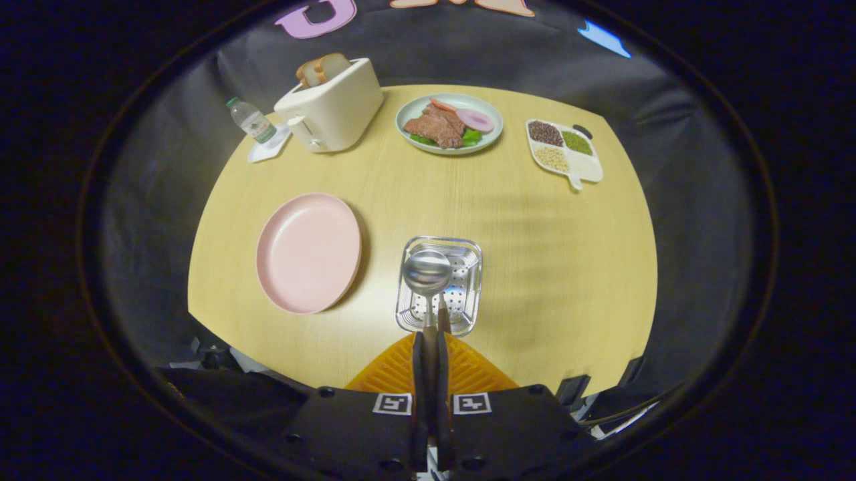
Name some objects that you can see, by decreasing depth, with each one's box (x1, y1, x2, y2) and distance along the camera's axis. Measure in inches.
- pink ham slice: [455, 108, 494, 133]; 13.6 in
- green lettuce leaf: [462, 128, 482, 147]; 13.0 in
- pink plate: [256, 193, 361, 314]; 12.5 in
- meat slice: [403, 115, 463, 149]; 12.4 in
- white divided tray: [526, 119, 603, 190]; 12.2 in
- white toaster: [274, 58, 383, 152]; 10.4 in

